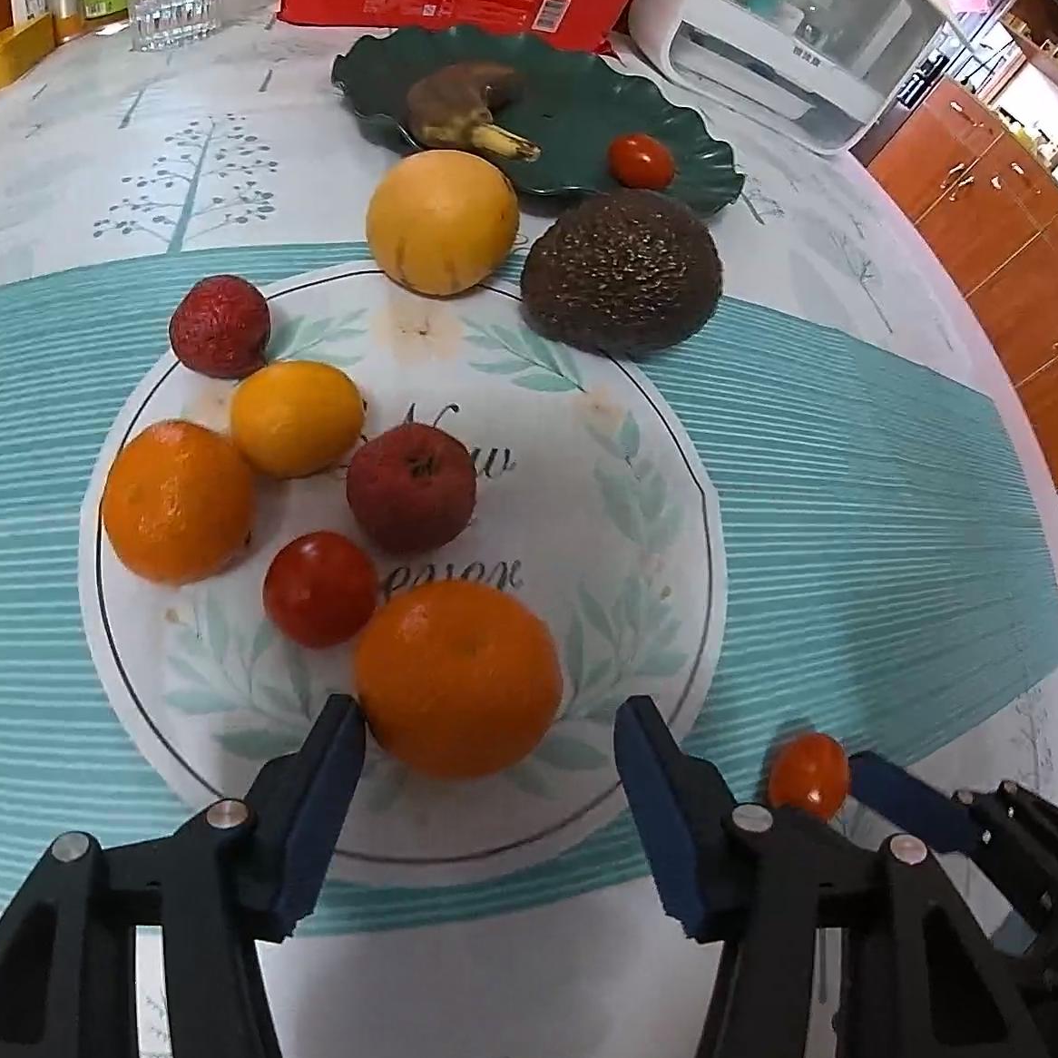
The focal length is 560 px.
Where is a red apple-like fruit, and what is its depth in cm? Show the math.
Location: (411, 489)
Edges: (358, 522), (471, 454)
Size in pixels = √((471 − 358)² + (522 − 454)²) = 132 px
Actual size ≈ 3.3 cm
Distance from the camera = focal length × actual size / size in pixels = 560 × 3.3 / 132 = 14.0 cm
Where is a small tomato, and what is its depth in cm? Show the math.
Location: (318, 589)
Edges: (280, 630), (362, 549)
Size in pixels = √((362 − 280)² + (630 − 549)²) = 115 px
Actual size ≈ 2.7 cm
Distance from the camera = focal length × actual size / size in pixels = 560 × 2.7 / 115 = 13.1 cm
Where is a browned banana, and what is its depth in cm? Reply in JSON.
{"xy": [463, 108], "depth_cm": 16.5}
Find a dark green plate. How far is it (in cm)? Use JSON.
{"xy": [574, 98], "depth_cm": 26.5}
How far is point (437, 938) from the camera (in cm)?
12.3
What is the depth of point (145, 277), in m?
0.162
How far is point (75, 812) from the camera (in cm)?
10.9
